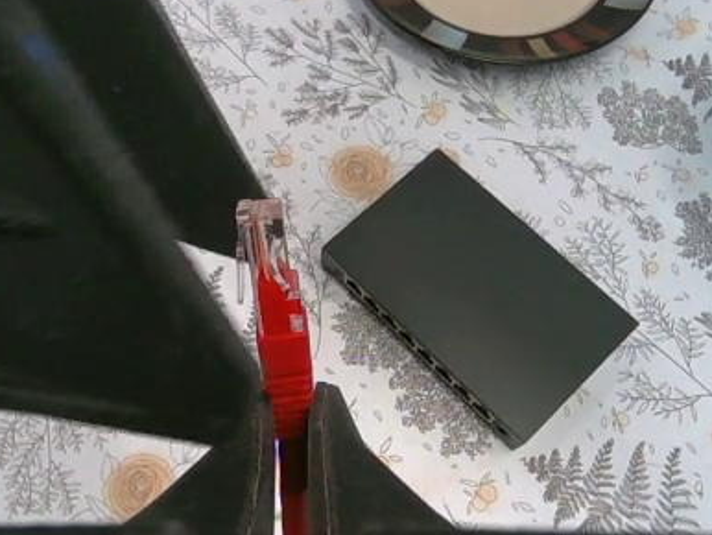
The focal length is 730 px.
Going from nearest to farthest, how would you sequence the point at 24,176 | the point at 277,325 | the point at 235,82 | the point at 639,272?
the point at 24,176, the point at 277,325, the point at 639,272, the point at 235,82

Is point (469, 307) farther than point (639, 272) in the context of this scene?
No

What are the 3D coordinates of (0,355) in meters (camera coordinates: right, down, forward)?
(-0.042, 0.010, 0.082)

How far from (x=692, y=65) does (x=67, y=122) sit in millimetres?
536

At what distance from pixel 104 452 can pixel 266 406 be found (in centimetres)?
31.3

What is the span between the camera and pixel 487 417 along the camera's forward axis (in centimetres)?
40.7

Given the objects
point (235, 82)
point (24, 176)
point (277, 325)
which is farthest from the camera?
point (235, 82)

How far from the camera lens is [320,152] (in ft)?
1.581

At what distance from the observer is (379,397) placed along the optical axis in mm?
420

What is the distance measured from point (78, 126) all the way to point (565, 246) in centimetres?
42.0

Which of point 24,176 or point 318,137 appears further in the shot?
point 318,137

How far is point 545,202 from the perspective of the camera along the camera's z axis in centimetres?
47.6

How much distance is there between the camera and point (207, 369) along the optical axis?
0.088 m

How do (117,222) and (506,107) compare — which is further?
(506,107)

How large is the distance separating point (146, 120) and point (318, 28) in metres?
0.393

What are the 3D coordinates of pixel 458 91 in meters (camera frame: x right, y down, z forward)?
(0.069, -0.119, 0.506)

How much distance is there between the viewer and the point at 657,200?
48.1 centimetres

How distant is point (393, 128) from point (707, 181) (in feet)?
0.676

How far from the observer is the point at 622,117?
50.5 centimetres

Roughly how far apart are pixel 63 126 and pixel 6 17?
1.2cm

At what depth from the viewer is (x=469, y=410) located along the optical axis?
1.377 ft

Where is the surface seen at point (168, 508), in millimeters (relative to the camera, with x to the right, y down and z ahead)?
(-22, 28, 82)

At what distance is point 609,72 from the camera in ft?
1.702
